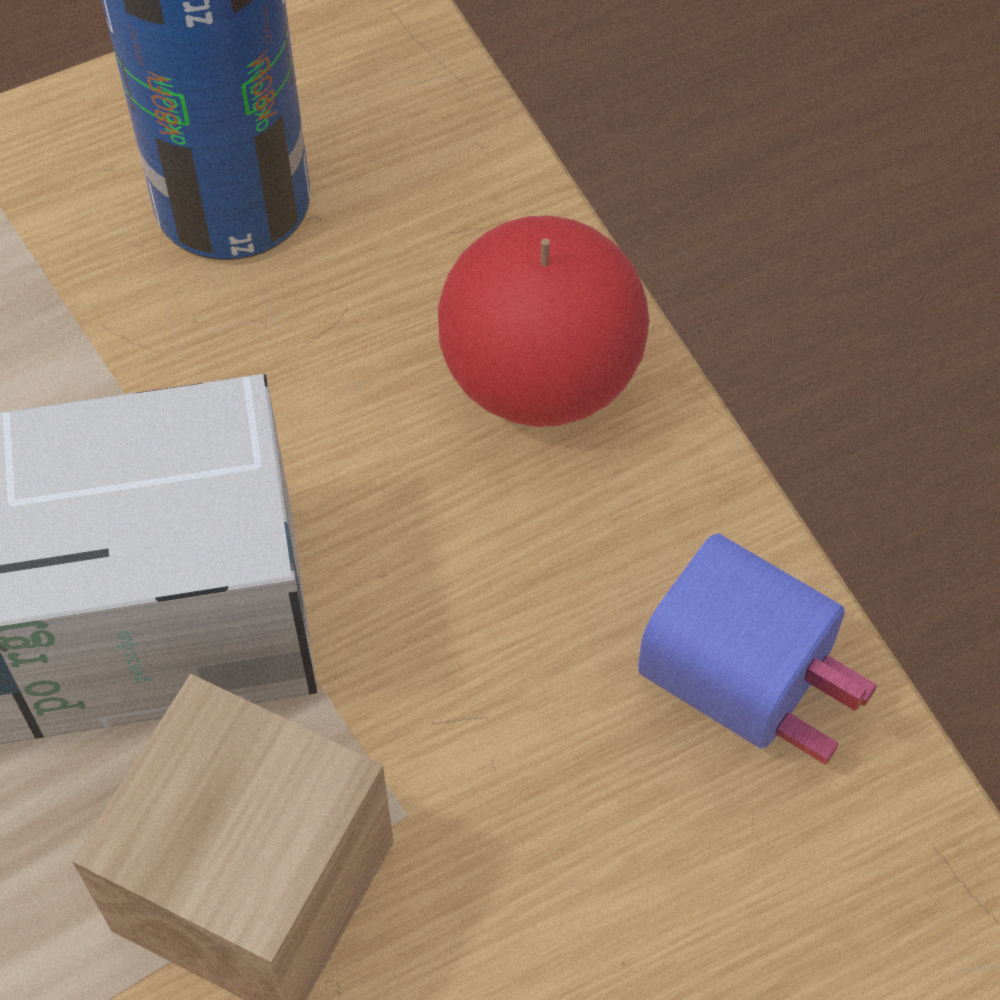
I'm trying to figure out if the spot at pixel (103, 259) or the spot at pixel (188, 669) is closer to the camera. Which? Tell me briefly.

Going with the spot at pixel (188, 669).

Please tell me the depth of the charger seen at (749, 647) as seen from the camera. Give it in cm. Tell me briefly.

That's 53.9 centimetres.

Length of the straight line joining the charger seen at (749, 647) and the spot at pixel (222, 732)? Give it in cm. Tell me briefly.

approx 14.6 centimetres

Report the depth value at the cube seen at (238, 845). Give it in cm. Tell me briefly.

The cube seen at (238, 845) sits about 49.1 centimetres away.

Camera distance of the spot at pixel (222, 732)? Give it in cm. Tell me briefly.

Looks like 50.6 centimetres.

